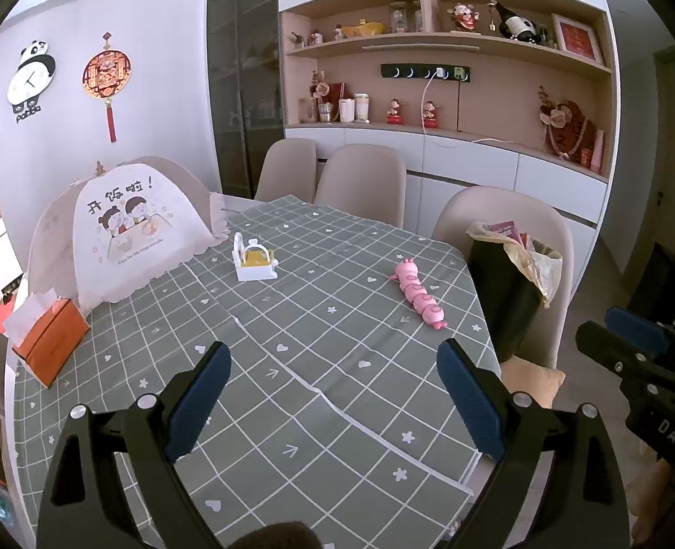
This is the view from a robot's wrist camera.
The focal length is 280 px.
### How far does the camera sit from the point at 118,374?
The depth is 11.0 inches.

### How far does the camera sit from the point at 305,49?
The depth is 43.7 inches.

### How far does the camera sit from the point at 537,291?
The depth is 17.3 inches.

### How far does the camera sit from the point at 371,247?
The depth is 21.8 inches.

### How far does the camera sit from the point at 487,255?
The depth is 19.0 inches.

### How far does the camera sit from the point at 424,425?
The depth is 9.8 inches.

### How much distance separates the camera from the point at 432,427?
9.7 inches.

